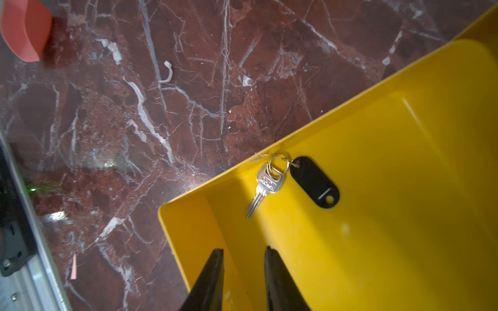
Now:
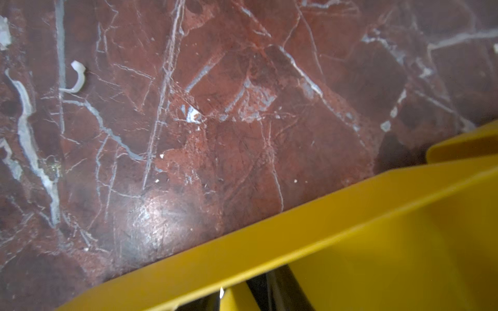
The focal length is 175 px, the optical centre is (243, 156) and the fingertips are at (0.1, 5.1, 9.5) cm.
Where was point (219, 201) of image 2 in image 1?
[271, 133]
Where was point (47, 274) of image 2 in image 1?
[173, 191]
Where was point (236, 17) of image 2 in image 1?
[268, 5]
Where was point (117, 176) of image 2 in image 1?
[204, 129]
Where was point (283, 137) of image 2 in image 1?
[310, 83]
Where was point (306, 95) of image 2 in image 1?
[325, 50]
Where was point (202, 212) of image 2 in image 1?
[261, 141]
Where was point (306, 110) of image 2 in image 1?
[325, 61]
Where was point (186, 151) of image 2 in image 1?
[245, 105]
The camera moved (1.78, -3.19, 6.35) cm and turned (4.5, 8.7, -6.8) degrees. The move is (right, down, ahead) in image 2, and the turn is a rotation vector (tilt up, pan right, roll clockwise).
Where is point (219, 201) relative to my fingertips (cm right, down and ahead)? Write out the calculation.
Match in image 1: (271, 133)
Lens distortion: small, but non-square pixels can throw off triangulation
Depth ≈ 10.9 cm
Right of the camera ≈ -1.5 cm
Down from the camera ≈ 2.6 cm
From the fingertips = (right, down, depth) − fingertips = (-1.5, 2.6, 10.9) − (0.1, 5.1, 9.5) = (-1.6, -2.5, 1.4) cm
Between the fingers? no
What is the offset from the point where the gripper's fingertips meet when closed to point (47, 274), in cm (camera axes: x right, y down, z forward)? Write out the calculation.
Match in image 1: (173, 191)
Lens distortion: small
Corrected for the turn = (173, 191) rotated by (-4.5, -8.7, 6.8) degrees = (133, 198)
Shift in x = 133 − 47 = 86 px
Pixels from centre = 133 − 243 = -110 px
Depth = (focal length × move right − pixels from centre × move ahead) / shift = (175 × 1.78 − (-110) × 6.35) / 86 = (311.5 − (-698.5)) / 86 = 1010 / 86 = 11.7 cm
Right of the camera ≈ -13.1 cm
Down from the camera ≈ 7.4 cm
From the fingertips = (right, down, depth) − fingertips = (-13.1, 7.4, 11.7) − (0.1, 5.1, 9.5) = (-13.2, 2.3, 2.2) cm
Between the fingers? no
